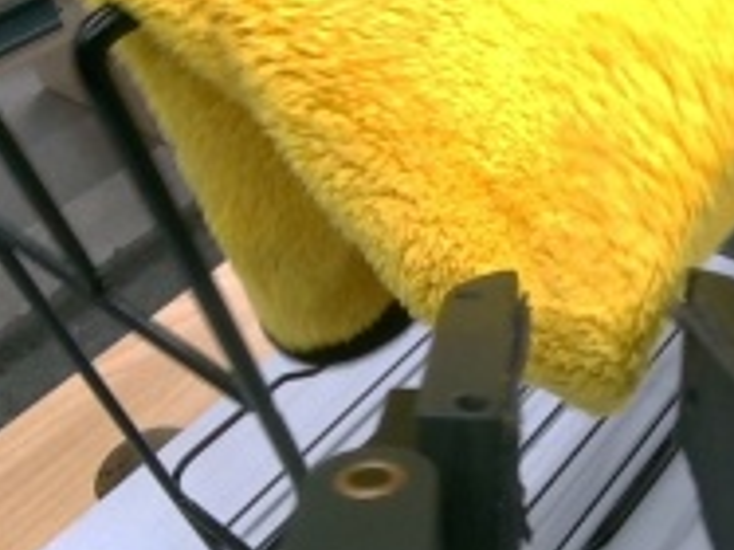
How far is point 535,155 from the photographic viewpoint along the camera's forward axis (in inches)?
4.63

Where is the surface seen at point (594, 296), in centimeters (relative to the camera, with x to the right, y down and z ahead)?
(3.1, 0.3, 11.4)

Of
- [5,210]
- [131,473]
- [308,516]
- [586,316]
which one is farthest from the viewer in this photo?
[5,210]

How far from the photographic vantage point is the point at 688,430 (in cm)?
9.0

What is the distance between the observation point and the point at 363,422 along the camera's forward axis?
0.39 metres

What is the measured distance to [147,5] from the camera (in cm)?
11.5

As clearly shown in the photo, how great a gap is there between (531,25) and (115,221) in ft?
5.22

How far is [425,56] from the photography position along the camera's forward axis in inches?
4.67

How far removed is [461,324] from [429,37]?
0.05 m

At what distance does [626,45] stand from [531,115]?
0.057 feet

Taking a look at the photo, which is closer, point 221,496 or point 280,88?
point 280,88

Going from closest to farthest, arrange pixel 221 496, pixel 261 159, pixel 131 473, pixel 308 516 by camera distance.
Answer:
pixel 308 516
pixel 261 159
pixel 221 496
pixel 131 473

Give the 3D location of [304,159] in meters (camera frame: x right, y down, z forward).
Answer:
(-0.008, -0.015, 0.118)

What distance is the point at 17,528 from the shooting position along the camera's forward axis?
416mm

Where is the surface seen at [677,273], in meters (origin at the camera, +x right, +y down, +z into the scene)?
(0.044, 0.000, 0.116)

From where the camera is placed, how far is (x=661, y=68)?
0.12 meters

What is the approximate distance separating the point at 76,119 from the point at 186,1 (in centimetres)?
193.8

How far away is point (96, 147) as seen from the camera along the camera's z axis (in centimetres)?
184.0

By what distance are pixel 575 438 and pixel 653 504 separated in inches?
1.83

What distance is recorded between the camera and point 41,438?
45.3 centimetres

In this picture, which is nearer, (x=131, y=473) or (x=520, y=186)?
(x=520, y=186)
